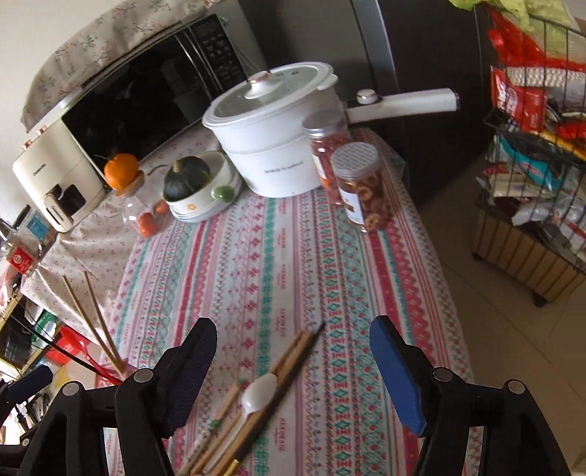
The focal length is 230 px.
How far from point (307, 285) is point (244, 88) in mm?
388

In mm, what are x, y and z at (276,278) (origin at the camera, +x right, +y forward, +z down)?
(-25, 395, 47)

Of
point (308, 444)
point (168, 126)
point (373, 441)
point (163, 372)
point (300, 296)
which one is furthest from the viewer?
point (168, 126)

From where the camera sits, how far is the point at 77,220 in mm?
607

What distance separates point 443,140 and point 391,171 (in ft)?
1.17

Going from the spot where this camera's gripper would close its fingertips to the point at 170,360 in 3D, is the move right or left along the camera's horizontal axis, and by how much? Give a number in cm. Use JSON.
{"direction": "left", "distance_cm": 4.6}

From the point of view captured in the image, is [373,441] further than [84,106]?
No

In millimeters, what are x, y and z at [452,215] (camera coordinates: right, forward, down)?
(473, 698, -91)

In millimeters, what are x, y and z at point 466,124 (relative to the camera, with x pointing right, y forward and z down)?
(556, 670, -391)

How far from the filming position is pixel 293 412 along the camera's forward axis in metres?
0.26

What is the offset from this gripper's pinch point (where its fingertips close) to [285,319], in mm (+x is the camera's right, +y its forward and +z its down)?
(-12, 217, 59)

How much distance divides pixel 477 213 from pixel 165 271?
83.8cm

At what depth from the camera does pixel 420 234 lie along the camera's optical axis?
0.35 m

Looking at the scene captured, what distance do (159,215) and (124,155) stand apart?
178 millimetres

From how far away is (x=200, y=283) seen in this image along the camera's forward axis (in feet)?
1.44

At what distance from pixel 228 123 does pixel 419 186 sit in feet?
1.82

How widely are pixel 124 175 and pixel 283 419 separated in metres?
0.55

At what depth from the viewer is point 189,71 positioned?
0.53 metres

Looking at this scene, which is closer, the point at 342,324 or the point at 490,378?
the point at 342,324

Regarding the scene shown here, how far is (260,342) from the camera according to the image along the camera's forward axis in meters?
0.34

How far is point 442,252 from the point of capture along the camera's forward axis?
647mm

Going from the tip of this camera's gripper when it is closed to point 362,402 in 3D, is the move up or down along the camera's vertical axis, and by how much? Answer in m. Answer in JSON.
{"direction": "down", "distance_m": 0.131}

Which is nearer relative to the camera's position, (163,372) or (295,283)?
(163,372)

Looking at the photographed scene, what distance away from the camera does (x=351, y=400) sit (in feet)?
0.83

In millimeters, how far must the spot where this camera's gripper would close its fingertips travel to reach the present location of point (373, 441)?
198

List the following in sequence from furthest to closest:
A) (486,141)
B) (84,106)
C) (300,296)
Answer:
(486,141) → (84,106) → (300,296)

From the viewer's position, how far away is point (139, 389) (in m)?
0.07
